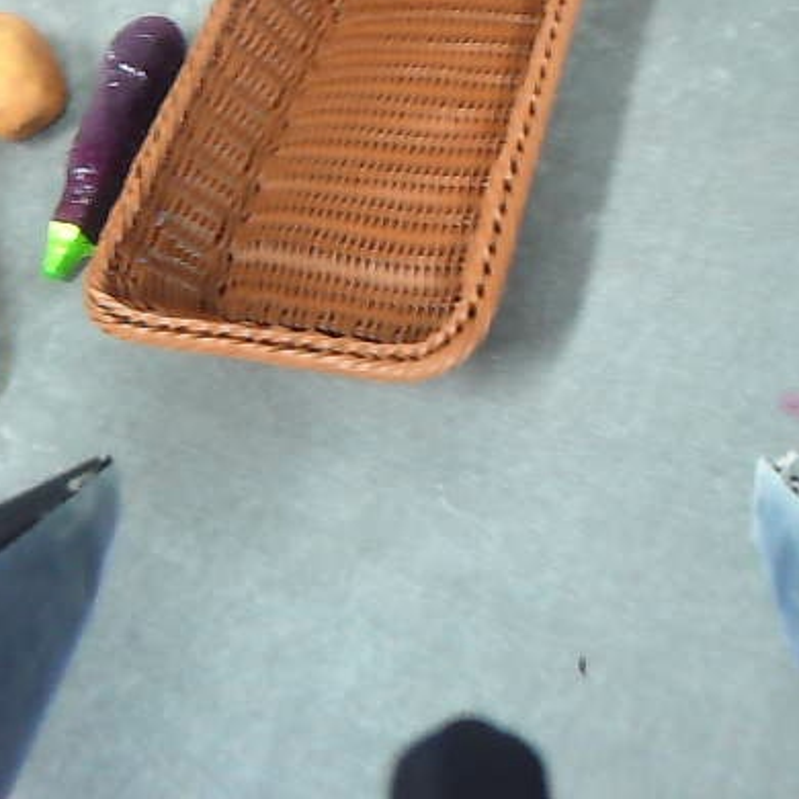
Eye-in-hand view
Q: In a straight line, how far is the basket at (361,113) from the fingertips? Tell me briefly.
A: The distance from the fingertips to the basket at (361,113) is 39.5 centimeters.
